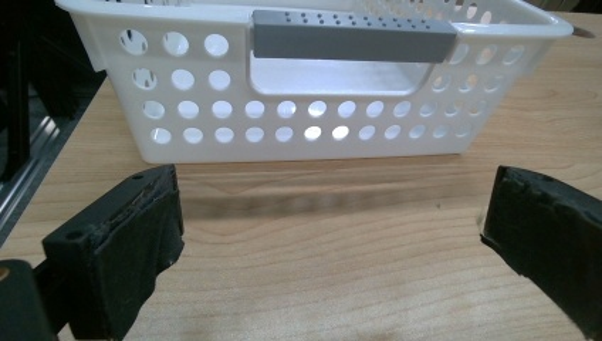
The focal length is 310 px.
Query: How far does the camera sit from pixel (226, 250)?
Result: 13.7 centimetres.
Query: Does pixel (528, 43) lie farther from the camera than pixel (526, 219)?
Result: Yes.
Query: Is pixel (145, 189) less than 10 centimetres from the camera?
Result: Yes.
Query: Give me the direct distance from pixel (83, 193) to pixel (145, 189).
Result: 10.6 centimetres.
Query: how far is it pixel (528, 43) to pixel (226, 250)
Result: 16.7 centimetres.
